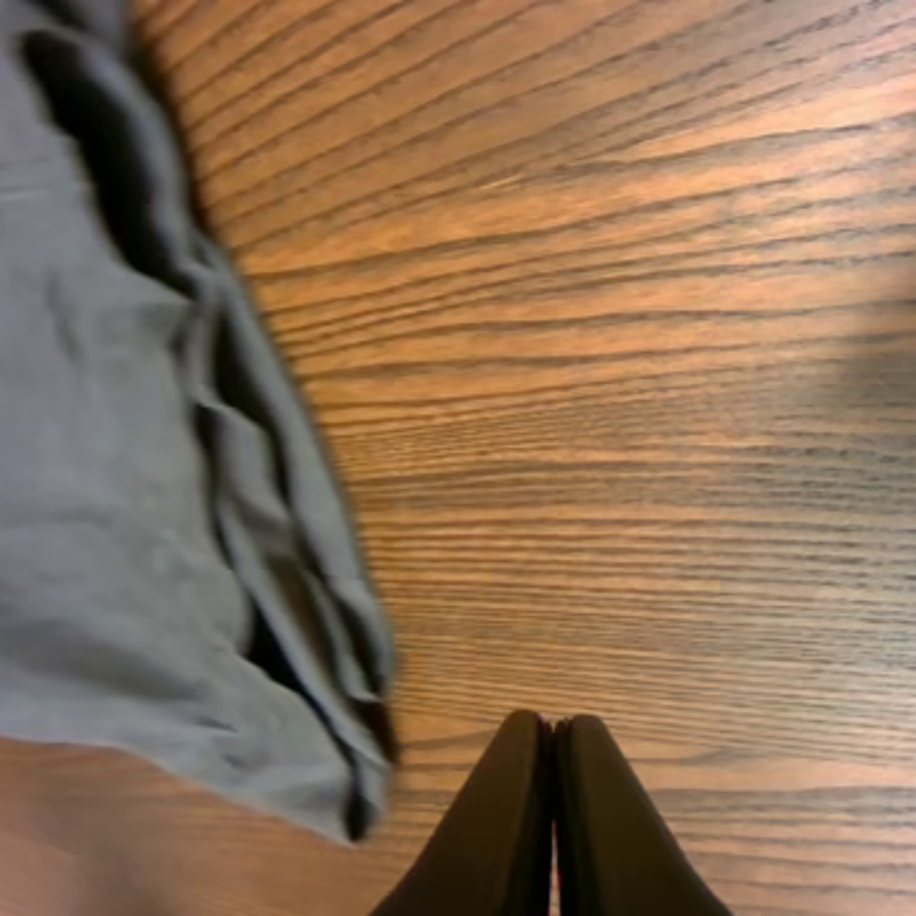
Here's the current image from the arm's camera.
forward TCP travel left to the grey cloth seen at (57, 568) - 22.8 cm
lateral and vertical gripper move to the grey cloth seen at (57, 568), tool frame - 21.4 cm left, then 12.0 cm down
